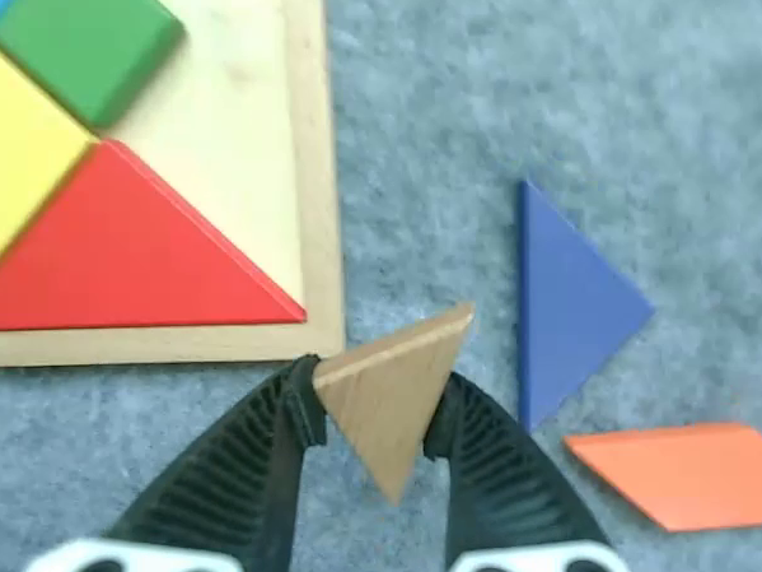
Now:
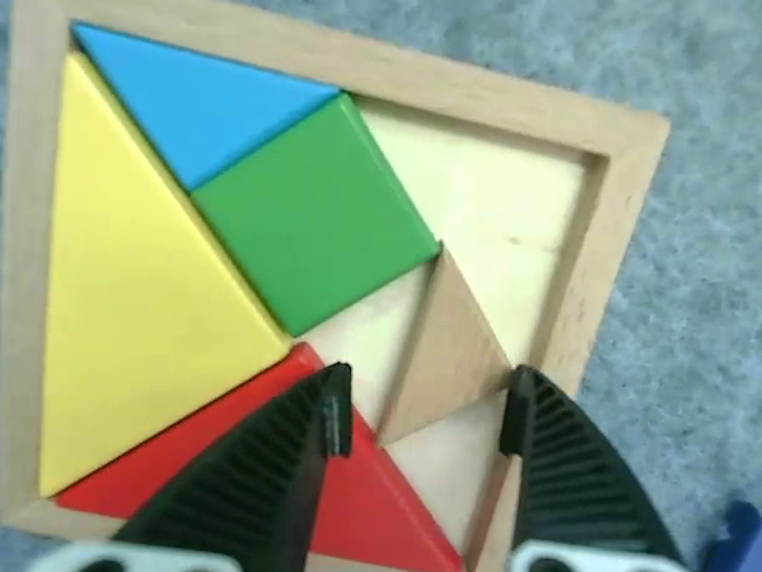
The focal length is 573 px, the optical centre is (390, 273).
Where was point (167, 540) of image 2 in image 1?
on the gripper
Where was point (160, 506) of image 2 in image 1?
on the gripper
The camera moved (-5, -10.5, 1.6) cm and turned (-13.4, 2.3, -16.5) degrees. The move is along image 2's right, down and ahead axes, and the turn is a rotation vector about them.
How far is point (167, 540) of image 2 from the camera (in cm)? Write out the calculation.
Same point in image 1: it moves with the camera, so can't triangulate
Depth ≈ 8.1 cm
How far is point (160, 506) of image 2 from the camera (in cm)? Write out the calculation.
Same point in image 1: it moves with the camera, so can't triangulate
Depth ≈ 8.7 cm
